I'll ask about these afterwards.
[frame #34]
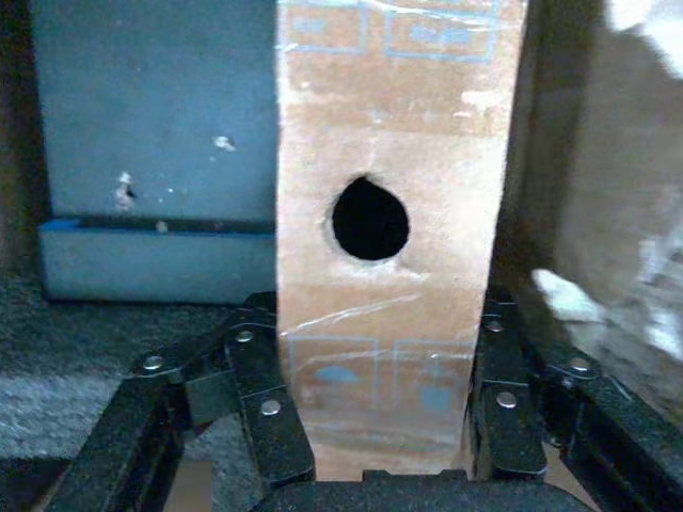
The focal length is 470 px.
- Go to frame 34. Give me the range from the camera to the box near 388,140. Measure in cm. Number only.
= 9.5
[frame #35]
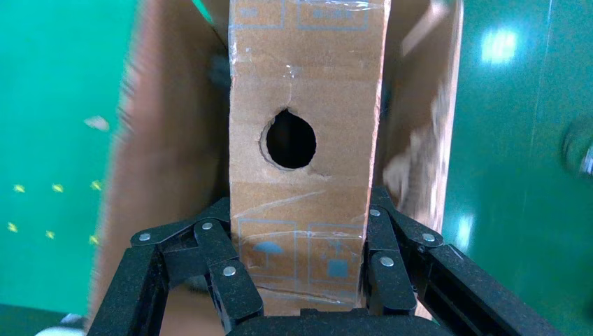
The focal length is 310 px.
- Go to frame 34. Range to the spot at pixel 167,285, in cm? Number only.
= 23.2
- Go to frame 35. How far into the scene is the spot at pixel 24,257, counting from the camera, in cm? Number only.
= 46.6
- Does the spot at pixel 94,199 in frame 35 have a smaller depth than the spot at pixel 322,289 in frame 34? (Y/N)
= N
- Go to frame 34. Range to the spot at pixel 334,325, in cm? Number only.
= 10.8
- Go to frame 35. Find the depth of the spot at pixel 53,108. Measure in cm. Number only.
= 45.1
